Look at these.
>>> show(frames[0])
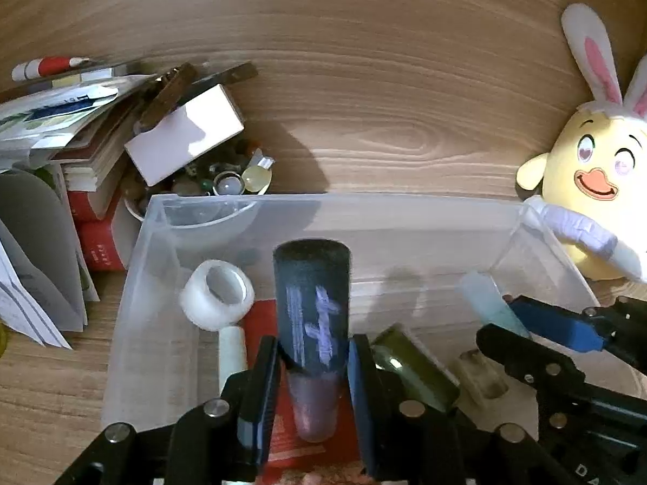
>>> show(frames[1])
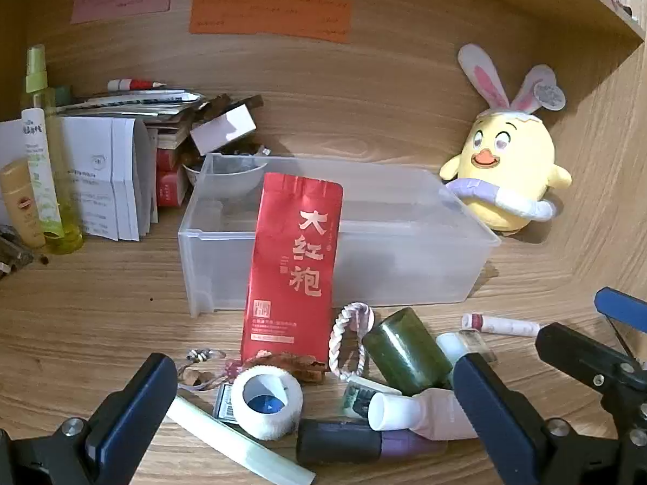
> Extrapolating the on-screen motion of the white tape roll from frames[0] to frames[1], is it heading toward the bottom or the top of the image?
the bottom
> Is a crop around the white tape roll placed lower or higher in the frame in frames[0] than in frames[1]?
higher
